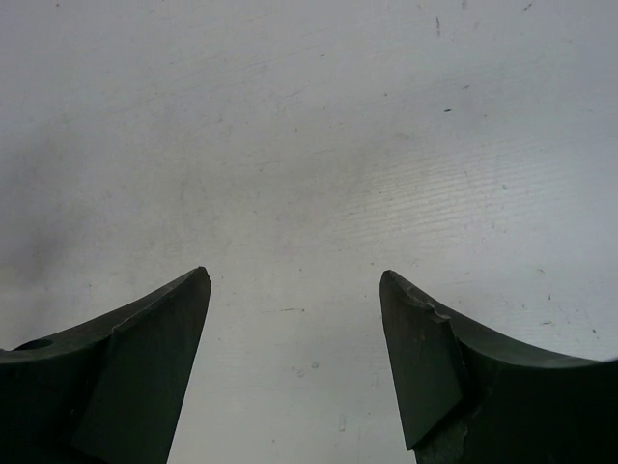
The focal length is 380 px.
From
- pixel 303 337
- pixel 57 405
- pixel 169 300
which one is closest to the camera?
pixel 57 405

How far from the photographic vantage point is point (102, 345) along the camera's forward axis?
0.077 meters

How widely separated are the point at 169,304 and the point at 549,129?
0.288 meters

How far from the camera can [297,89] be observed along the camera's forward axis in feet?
1.110

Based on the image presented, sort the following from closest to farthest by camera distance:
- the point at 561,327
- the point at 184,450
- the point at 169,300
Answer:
1. the point at 169,300
2. the point at 561,327
3. the point at 184,450

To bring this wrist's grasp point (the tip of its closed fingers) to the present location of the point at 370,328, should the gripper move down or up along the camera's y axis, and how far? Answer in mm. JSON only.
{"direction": "down", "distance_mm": 58}

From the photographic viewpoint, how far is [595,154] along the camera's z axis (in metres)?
0.263

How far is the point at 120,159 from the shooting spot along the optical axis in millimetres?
403

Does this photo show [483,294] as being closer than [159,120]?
Yes

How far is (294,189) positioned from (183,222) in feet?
0.393

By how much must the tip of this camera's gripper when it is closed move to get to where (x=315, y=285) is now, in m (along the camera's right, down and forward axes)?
(0.011, 0.025, 0.178)

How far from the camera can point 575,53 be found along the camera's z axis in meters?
0.269

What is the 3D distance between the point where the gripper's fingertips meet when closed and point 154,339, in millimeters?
62

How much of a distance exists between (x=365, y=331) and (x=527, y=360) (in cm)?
25.2

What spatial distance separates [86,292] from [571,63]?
49.4 cm

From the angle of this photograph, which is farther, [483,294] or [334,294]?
[334,294]

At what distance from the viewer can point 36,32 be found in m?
0.453

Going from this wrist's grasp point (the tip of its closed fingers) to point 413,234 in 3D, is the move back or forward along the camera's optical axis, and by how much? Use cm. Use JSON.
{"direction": "forward", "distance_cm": 15.2}

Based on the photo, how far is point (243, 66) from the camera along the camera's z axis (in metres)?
0.357

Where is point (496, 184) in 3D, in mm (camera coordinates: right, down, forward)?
(141, -40, 283)

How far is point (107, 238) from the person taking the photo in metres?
0.405

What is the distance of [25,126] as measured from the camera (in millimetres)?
454

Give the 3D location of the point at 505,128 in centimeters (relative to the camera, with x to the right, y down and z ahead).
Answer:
(14.7, -8.2, 28.2)

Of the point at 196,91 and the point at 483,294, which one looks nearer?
the point at 483,294

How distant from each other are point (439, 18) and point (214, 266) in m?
0.287

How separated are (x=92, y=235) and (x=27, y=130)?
16.8 centimetres

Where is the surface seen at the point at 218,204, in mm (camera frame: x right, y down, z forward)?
(-87, -32, 362)
